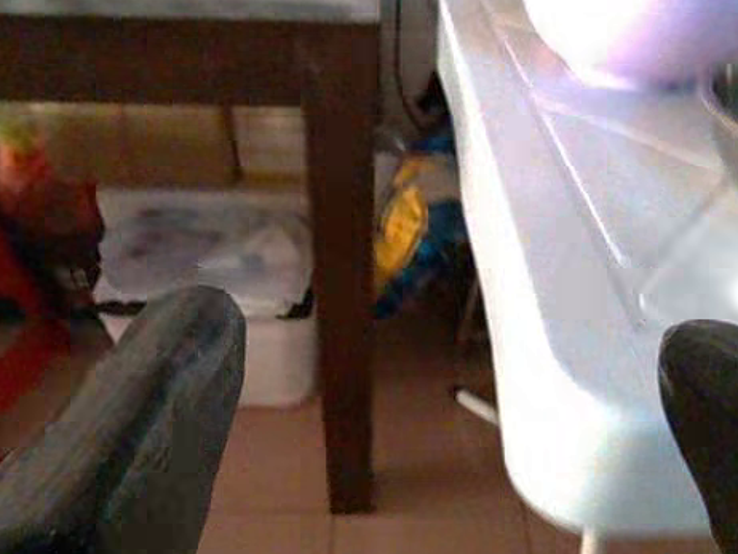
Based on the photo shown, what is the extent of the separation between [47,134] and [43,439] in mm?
1165

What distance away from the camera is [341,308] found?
720mm

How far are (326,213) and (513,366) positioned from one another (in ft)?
1.520

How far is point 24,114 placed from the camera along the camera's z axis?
1124 millimetres

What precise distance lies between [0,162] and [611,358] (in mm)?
1247

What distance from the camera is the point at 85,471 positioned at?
0.062 metres

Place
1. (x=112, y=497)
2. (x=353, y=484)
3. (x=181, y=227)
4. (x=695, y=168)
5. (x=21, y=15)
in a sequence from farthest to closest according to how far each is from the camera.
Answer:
(x=181, y=227) > (x=353, y=484) > (x=21, y=15) > (x=695, y=168) > (x=112, y=497)

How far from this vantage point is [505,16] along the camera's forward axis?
452mm

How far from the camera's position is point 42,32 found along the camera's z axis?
0.537 meters

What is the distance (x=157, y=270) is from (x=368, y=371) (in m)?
0.393

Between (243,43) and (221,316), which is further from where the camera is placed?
(243,43)

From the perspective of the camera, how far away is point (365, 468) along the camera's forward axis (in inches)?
34.91

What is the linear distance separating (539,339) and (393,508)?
2.769 ft

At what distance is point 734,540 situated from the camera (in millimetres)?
79

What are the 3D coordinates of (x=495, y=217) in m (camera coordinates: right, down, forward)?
(0.048, -0.022, 0.246)

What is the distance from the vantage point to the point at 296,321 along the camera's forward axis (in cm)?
98.6

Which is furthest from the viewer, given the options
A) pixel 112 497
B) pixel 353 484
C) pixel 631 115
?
pixel 353 484

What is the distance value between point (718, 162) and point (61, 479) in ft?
0.862

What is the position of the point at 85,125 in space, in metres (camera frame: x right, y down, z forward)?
(-0.451, -0.242, 1.079)

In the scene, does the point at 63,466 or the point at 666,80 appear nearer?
the point at 63,466

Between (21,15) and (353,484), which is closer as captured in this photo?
(21,15)

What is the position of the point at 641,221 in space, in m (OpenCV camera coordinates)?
(0.093, -0.019, 0.217)

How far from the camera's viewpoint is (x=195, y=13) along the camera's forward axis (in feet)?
1.658
